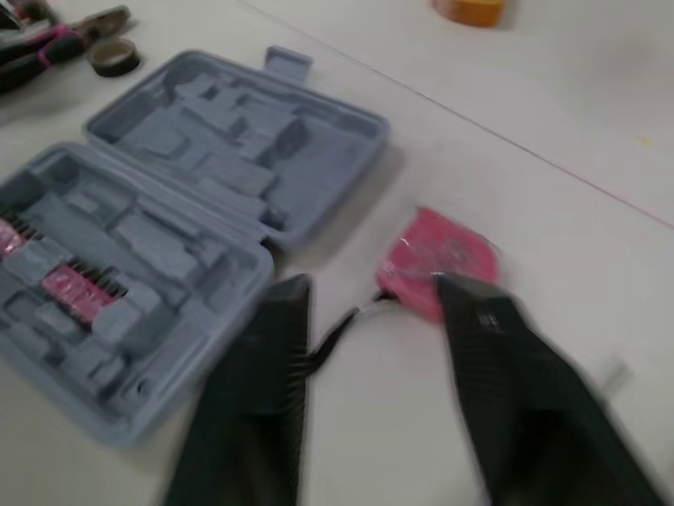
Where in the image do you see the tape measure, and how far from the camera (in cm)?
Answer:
438,259, 23.3 cm
